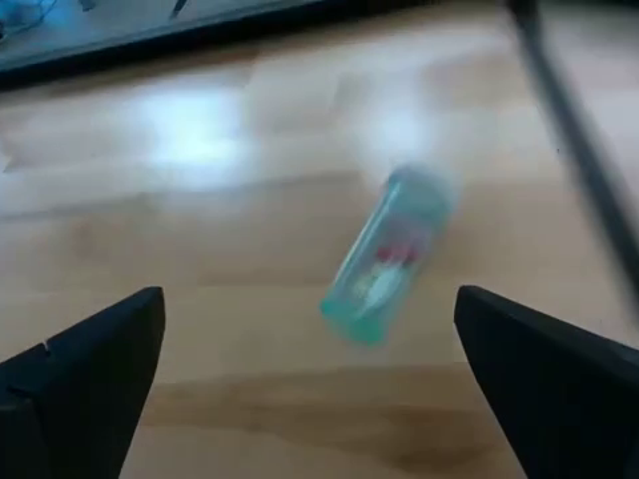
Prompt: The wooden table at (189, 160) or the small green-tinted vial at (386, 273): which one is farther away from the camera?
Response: The wooden table.

